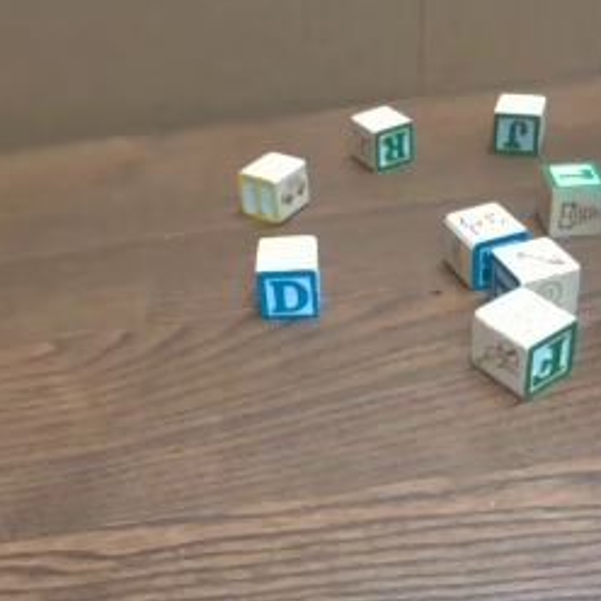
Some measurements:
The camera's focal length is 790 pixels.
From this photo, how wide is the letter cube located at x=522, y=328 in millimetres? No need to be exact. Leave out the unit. 47
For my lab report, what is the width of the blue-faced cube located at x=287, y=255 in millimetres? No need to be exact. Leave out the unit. 29
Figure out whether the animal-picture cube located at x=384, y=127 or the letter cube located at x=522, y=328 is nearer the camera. letter cube
